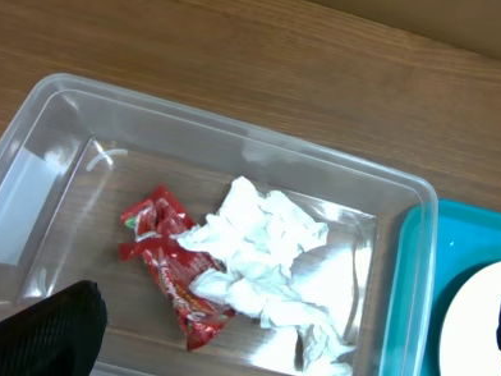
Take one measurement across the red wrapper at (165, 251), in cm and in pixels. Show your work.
Actual size ≈ 12.4 cm
Endpoints: (133, 208), (222, 327)
Size in pixels = √((222 − 133)² + (327 − 208)²) = 149 px
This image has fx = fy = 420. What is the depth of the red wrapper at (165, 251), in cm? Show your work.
Distance = focal length × actual size / size in pixels = 420 × 12.4 / 149 = 35.0 cm
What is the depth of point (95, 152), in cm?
38.7
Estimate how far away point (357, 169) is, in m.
0.336
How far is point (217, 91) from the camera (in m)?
0.437
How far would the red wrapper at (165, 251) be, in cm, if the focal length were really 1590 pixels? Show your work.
Distance = focal length × actual size / size in pixels = 1590 × 12.4 / 149 = 132.3 cm
